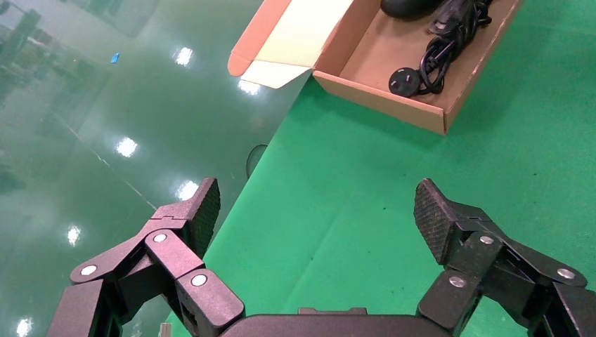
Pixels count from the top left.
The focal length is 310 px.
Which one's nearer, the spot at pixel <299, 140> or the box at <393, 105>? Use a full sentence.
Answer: Out of the spot at pixel <299, 140> and the box at <393, 105>, closest to the camera is the box at <393, 105>.
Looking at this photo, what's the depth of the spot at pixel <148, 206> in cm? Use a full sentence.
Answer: The camera is separated from the spot at pixel <148, 206> by 56.7 cm.
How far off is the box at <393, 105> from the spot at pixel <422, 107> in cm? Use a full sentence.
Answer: The spot at pixel <422, 107> and the box at <393, 105> are 3.8 cm apart.
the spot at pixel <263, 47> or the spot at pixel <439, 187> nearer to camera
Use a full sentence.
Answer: Depth-wise, of the spot at pixel <263, 47> and the spot at pixel <439, 187>, the nearer is the spot at pixel <439, 187>.
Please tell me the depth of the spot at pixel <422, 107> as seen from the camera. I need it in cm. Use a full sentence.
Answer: Measured from the camera, the spot at pixel <422, 107> is 32.2 cm away.
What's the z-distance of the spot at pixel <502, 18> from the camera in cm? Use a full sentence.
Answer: Looking through the camera, the spot at pixel <502, 18> is about 35.1 cm away.
